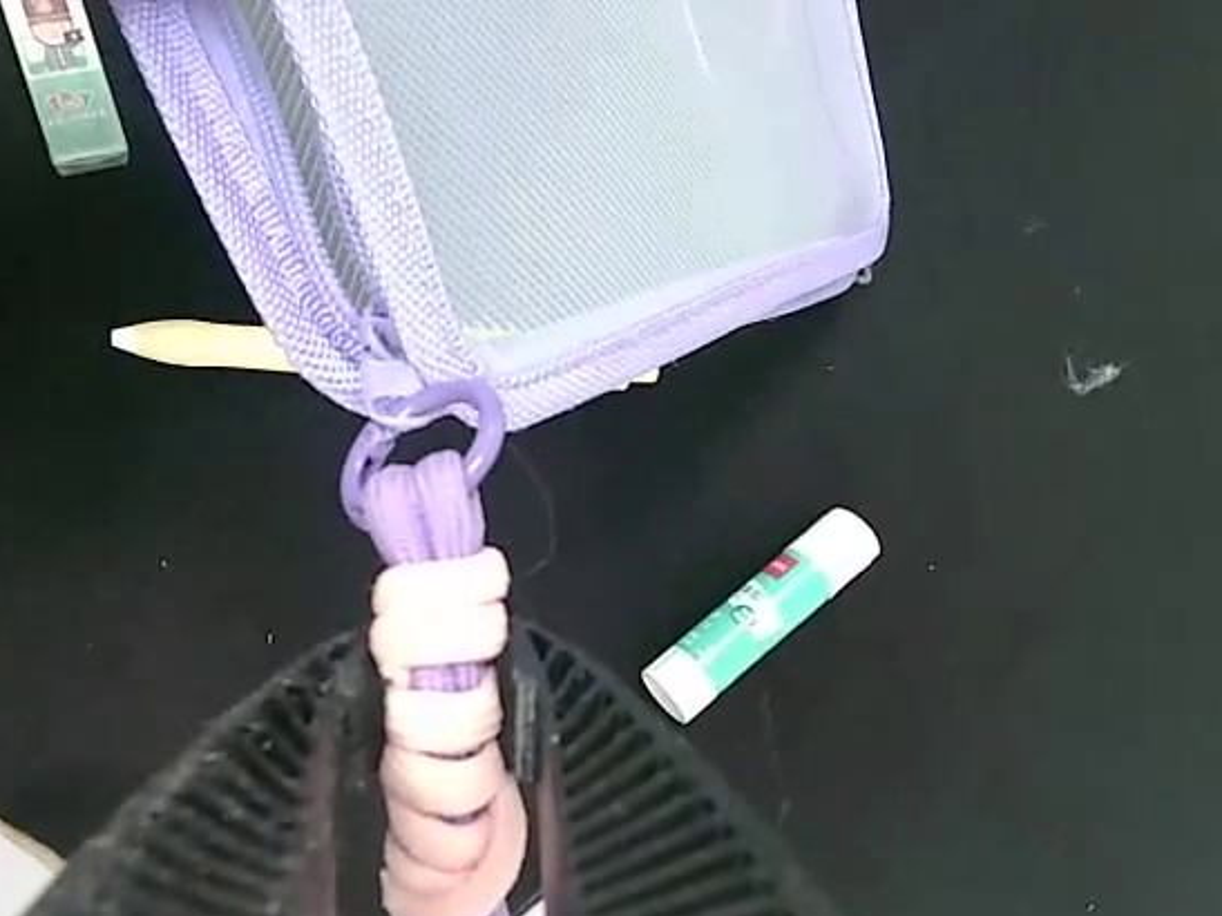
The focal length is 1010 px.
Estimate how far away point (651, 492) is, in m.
0.30
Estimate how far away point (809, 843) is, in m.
0.33
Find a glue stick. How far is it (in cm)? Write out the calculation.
Pixel: (760, 611)
Edge pixels: (741, 588), (783, 637)
Apparent size = sqrt((783 - 741)^2 + (637 - 588)^2) = 65 px
True size ≈ 1.9 cm
Distance from the camera = focal length * true size / apparent size = 1010 * 1.9 / 65 = 29.5 cm
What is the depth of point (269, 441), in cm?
25.9
